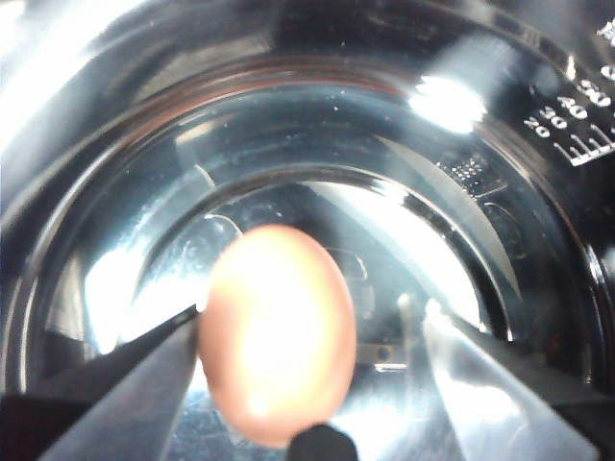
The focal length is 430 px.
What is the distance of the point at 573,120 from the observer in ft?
0.345

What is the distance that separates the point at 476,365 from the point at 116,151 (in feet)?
0.374

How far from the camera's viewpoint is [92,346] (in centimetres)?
14.7

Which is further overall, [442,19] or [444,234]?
[444,234]

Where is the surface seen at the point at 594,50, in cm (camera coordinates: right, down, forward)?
(5.5, -3.5, 8.5)

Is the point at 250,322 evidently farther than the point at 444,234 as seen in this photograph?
No

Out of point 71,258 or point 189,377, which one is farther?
point 71,258

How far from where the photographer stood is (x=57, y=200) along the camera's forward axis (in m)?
0.125

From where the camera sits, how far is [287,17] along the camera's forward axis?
10.3 cm

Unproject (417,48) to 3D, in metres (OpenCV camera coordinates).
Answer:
(0.025, -0.045, 0.108)

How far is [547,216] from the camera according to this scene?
0.141 m

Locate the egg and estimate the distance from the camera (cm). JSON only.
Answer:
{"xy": [277, 331], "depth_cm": 9.6}

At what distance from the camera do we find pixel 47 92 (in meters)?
0.099

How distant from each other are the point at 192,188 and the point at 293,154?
3.9 cm

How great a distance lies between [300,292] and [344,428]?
90 mm

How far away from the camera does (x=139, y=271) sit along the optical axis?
16.0 centimetres

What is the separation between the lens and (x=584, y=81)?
93 mm

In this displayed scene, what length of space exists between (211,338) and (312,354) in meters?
0.024
